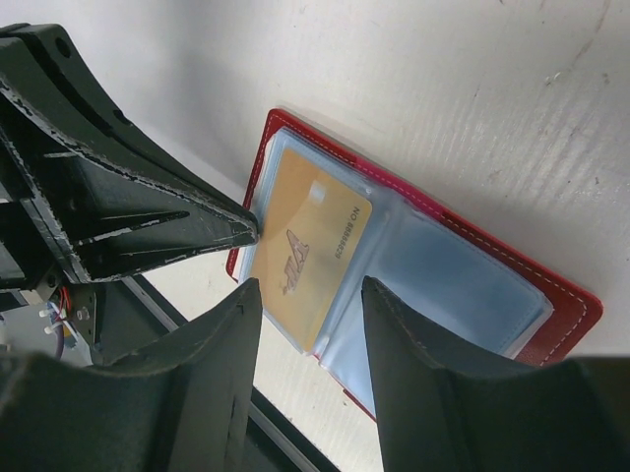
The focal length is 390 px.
Is it a move to the right to line the TCP up with the red cover at (x=578, y=310)? yes
distance gripper fingertips→the tan credit card at (x=316, y=218)? Tell me briefly. Looks like 3.6 centimetres.
How far away from the viewer does the red cover at (x=578, y=310) sit? Answer in a sentence. The red cover at (x=578, y=310) sits about 12.3 centimetres away.
